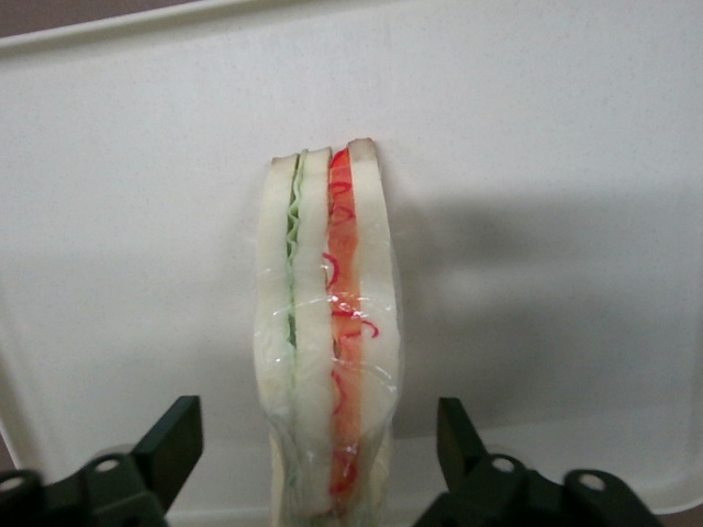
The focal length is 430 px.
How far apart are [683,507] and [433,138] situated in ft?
0.782

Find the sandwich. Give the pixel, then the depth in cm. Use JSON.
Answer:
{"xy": [327, 331], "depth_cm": 13.3}

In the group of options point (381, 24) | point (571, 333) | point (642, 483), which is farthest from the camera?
point (642, 483)

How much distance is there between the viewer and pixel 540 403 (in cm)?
21.7

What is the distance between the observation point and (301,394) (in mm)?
127

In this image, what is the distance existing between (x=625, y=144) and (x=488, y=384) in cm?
12.7

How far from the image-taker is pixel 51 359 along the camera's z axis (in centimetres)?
22.8

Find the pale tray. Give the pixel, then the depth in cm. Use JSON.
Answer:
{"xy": [549, 132], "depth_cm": 18.0}

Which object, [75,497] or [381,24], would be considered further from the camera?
[381,24]

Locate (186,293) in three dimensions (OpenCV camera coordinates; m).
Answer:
(-0.084, 0.012, 0.212)

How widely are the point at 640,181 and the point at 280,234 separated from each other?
156 mm

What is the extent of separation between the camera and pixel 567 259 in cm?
19.5

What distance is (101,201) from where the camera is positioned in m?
0.201

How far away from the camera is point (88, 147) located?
7.66 inches

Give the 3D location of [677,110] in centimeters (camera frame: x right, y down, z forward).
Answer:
(13.3, -6.6, 17.5)

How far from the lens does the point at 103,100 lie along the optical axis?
0.618 ft

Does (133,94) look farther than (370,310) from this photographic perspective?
Yes

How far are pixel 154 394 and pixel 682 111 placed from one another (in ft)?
0.931

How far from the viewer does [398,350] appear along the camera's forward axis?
0.134 meters
